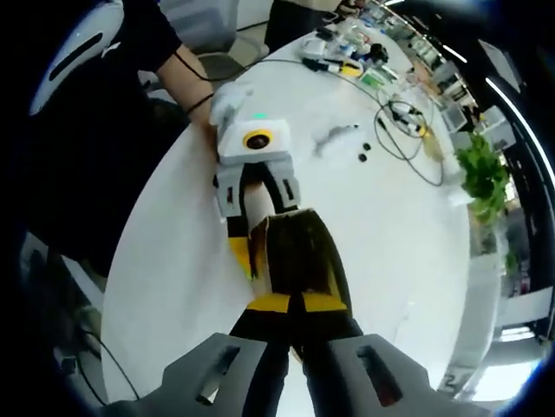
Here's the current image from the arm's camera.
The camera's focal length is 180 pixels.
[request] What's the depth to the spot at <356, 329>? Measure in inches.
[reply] Approximately 2.7 inches.
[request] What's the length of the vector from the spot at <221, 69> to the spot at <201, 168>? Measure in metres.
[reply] ~0.985 metres
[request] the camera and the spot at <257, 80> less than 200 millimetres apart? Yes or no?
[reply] no
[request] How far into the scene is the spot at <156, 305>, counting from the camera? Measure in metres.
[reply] Around 0.181 metres.
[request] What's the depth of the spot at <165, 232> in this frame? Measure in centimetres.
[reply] Roughly 21.6 centimetres.
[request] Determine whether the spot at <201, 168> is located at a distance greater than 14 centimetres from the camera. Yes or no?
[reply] yes
